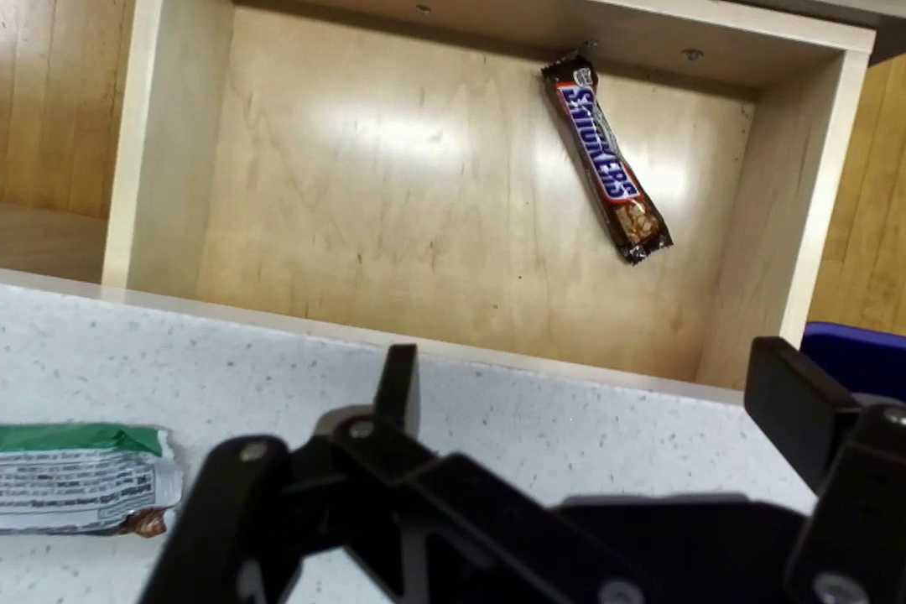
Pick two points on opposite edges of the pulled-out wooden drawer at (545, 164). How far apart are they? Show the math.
Actual span ≈ 36.4 cm
Edges: (126, 97), (830, 211)
Apparent span = √((830 - 126)² + (211 - 97)²) = 713 px
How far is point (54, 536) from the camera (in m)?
0.260
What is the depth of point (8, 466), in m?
0.235
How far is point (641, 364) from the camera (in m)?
0.419
